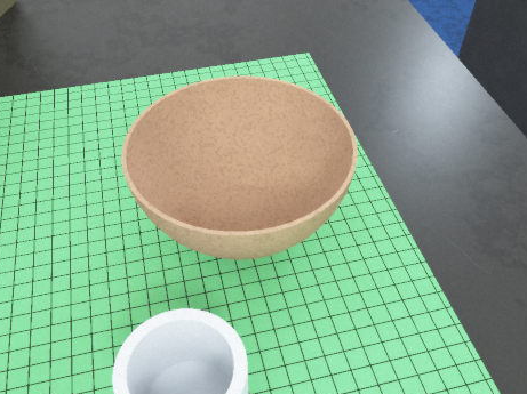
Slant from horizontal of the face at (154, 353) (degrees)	90
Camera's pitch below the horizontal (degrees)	47
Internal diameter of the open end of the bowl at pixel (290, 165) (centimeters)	10.8
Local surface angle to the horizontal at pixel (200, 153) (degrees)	53
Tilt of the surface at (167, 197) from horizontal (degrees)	53
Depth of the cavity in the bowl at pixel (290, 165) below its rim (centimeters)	5.3
